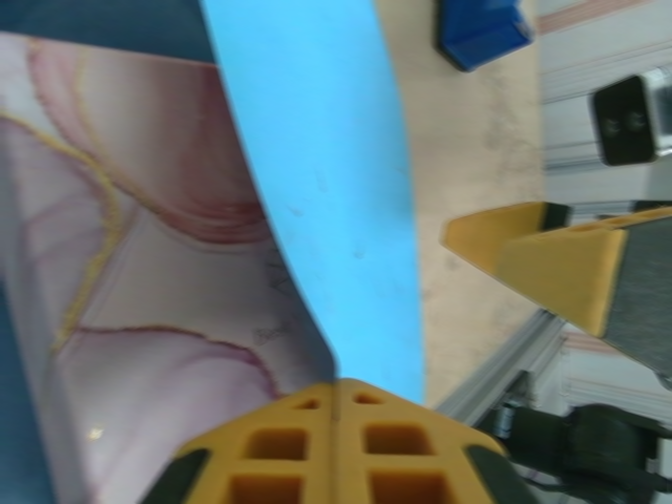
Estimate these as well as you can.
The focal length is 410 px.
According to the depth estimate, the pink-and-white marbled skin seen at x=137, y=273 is 10.7 cm from the camera.
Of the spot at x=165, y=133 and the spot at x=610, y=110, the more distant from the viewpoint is the spot at x=610, y=110.
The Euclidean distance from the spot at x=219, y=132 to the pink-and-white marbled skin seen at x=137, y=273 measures 4.8 cm.
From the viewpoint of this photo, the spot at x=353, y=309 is 17.1 cm away.
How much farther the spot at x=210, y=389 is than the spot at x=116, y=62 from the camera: 2.0 cm.
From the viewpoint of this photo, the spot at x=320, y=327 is 15.3 cm away.
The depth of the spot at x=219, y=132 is 12.4 cm.
